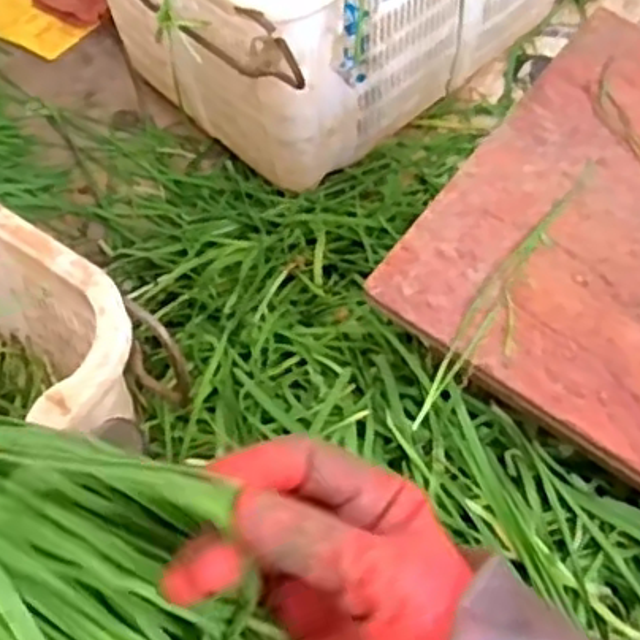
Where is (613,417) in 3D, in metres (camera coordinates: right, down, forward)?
(0.197, 0.064, 0.621)

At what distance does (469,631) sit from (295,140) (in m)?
0.819

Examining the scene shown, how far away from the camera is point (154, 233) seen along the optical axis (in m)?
1.138

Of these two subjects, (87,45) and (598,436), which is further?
(87,45)

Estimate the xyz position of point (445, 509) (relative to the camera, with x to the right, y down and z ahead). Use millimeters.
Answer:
(83, 124, 616)

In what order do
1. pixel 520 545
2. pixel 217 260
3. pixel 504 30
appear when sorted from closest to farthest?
pixel 520 545
pixel 217 260
pixel 504 30

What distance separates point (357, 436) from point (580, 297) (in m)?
0.192

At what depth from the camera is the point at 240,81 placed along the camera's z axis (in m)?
0.995

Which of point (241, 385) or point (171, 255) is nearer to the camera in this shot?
point (241, 385)

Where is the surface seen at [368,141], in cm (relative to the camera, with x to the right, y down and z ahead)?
(6.4, -23.9, 117.0)

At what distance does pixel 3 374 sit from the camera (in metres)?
0.935

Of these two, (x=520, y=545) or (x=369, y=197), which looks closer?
(x=520, y=545)

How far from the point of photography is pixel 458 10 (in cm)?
109.0

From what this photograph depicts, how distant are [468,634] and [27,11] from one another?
4.276 feet

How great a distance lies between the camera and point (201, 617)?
13.34 inches

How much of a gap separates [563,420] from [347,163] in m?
0.626

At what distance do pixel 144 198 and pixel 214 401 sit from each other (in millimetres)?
533

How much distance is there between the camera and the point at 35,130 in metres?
1.241

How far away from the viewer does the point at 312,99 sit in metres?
1.009

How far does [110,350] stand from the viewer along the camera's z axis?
2.080 feet

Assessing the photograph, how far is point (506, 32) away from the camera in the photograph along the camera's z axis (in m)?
1.271

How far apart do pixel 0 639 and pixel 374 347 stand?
0.471m

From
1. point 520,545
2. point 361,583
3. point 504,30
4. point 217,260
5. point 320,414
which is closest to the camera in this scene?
point 361,583
